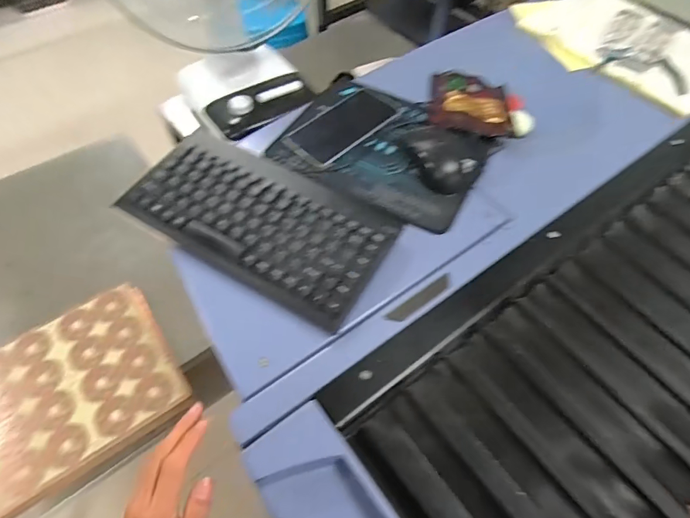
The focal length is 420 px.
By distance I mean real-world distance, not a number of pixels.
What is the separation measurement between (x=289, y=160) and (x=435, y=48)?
14.04 inches

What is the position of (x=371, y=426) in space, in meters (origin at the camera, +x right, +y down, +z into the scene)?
(0.024, 0.152, 0.382)

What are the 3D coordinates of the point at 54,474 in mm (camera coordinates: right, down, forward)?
(-400, 296, 580)

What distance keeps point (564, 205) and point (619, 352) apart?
17.7cm

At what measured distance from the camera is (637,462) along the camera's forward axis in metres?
0.37

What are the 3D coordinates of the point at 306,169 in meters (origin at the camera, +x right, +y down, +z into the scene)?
(-0.049, -0.112, 0.527)

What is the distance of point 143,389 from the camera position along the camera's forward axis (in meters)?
0.63

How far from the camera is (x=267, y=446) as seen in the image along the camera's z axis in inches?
14.03

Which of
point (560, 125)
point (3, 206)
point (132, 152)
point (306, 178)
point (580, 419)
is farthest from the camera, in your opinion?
point (132, 152)

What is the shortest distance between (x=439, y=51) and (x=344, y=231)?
432mm

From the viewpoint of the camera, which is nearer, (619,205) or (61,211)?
(619,205)

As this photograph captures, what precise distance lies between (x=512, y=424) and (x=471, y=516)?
0.278 ft

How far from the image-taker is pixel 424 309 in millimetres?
427

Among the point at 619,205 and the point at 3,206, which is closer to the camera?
the point at 619,205

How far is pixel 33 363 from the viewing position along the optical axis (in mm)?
655

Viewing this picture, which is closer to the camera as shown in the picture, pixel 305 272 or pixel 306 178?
pixel 305 272

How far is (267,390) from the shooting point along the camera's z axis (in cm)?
38.1

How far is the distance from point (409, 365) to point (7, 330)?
2.912 feet

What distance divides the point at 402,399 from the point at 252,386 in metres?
0.14

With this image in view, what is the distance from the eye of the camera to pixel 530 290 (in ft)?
1.49

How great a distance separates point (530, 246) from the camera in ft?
1.59

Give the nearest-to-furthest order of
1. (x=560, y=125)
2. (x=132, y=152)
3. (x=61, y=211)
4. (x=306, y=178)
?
(x=306, y=178) → (x=560, y=125) → (x=61, y=211) → (x=132, y=152)

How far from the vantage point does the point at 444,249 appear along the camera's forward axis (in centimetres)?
47.2
